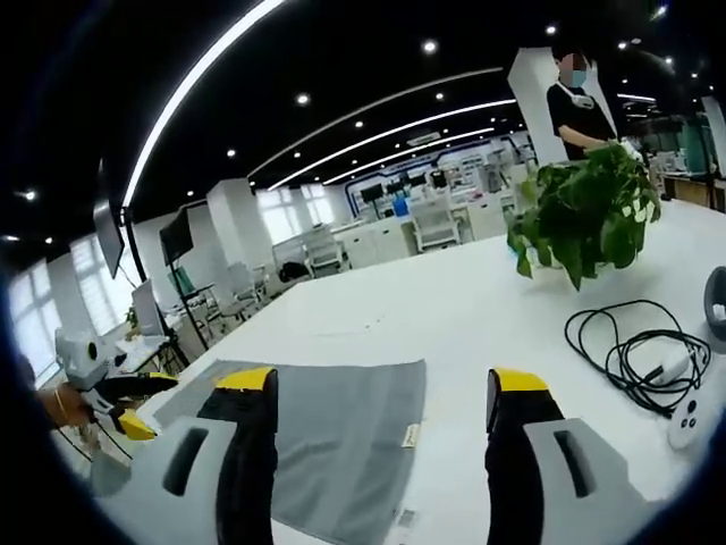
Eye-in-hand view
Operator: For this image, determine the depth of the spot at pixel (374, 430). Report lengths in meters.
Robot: 0.289 m
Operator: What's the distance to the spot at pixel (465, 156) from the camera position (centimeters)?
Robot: 543.9 cm
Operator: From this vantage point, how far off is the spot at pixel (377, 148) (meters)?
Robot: 5.596 m
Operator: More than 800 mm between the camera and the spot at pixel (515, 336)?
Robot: no
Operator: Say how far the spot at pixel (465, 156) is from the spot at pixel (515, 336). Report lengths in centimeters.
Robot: 619.4 cm
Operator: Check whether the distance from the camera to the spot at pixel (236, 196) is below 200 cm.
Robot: no
